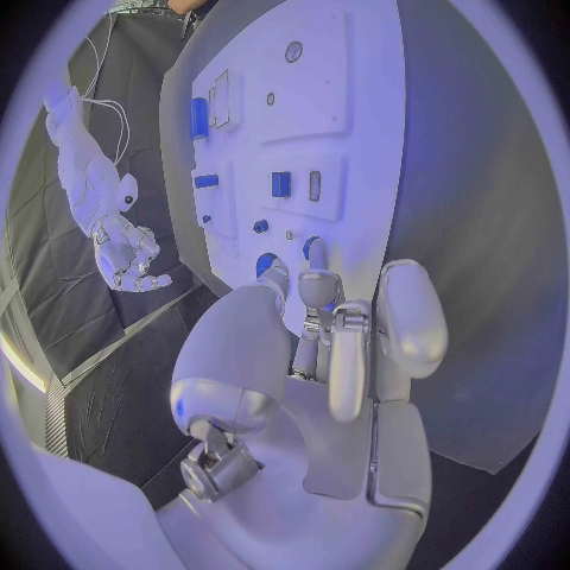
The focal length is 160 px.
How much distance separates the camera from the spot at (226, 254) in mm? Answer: roughly 312 mm
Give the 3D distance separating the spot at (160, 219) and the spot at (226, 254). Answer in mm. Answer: roughly 985 mm
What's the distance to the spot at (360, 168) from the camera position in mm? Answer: roughly 123 mm
